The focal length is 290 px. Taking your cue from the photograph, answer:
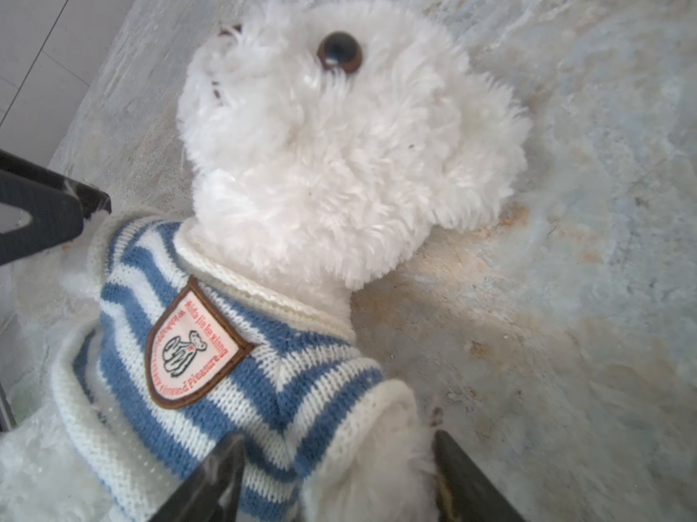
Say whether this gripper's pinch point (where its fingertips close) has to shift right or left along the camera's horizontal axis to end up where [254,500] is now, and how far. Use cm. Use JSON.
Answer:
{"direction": "left", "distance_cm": 2.3}

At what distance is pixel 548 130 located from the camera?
15.7 cm

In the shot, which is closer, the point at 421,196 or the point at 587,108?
the point at 421,196

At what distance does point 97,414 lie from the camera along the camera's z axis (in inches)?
3.66

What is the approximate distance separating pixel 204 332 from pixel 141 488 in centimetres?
4.7

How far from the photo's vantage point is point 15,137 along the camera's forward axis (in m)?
0.411

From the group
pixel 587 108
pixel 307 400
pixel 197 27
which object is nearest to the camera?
pixel 307 400

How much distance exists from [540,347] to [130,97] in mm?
467

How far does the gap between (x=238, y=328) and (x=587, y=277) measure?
14.5 cm

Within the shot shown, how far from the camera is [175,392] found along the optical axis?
0.091m

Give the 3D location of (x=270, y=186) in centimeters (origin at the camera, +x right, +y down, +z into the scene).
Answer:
(-2.8, -2.4, 10.3)

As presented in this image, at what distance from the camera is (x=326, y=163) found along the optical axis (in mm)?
103

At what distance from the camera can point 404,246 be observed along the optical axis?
11.8cm

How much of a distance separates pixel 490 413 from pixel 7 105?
66.4 centimetres

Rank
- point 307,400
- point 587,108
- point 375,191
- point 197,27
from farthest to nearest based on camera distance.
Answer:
point 197,27
point 587,108
point 375,191
point 307,400

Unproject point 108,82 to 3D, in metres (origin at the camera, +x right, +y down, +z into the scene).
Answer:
(-0.322, -0.223, 0.388)

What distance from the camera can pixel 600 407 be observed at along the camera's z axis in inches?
4.63

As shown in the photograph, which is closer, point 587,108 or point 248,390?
point 248,390

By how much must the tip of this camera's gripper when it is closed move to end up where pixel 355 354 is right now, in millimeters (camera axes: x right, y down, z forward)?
(9, -24, 15)

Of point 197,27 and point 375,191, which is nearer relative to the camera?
point 375,191

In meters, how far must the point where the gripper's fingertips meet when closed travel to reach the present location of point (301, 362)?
0.027

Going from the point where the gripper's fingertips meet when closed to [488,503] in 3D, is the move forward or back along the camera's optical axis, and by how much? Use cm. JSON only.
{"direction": "back", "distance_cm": 2.8}

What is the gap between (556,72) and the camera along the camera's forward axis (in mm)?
164

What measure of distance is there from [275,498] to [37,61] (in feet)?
2.074

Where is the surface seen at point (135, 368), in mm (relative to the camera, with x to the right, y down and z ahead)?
(-77, 36, 99)

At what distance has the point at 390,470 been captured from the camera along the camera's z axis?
0.251 feet
